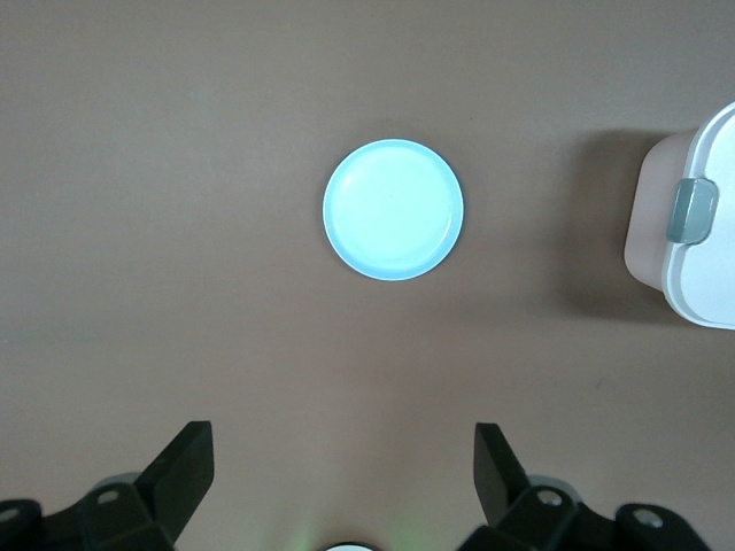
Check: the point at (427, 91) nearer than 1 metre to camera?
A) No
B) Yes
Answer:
B
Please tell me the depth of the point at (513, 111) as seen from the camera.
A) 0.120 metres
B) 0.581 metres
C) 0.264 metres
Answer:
B
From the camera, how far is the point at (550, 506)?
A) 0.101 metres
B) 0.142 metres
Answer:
A
